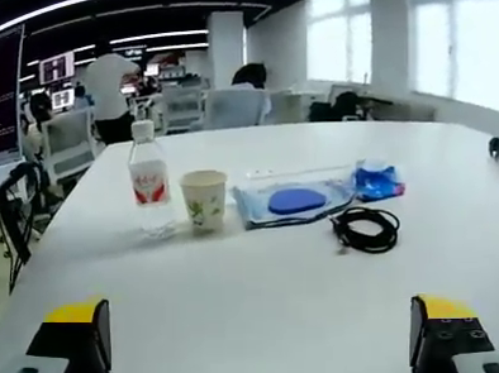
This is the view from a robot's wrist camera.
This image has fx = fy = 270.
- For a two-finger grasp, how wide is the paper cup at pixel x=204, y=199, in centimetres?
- Maybe 6.0 centimetres.
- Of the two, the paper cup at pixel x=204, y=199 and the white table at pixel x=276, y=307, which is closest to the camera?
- Going with the white table.
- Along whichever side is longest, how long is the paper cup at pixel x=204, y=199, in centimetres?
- 10.2 centimetres, roughly.
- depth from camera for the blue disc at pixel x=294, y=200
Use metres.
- 0.481 metres or so.
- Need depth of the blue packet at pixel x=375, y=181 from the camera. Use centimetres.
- I'd estimate 53.5 centimetres.
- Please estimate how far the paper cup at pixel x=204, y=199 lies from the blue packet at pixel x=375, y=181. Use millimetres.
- About 365 millimetres.
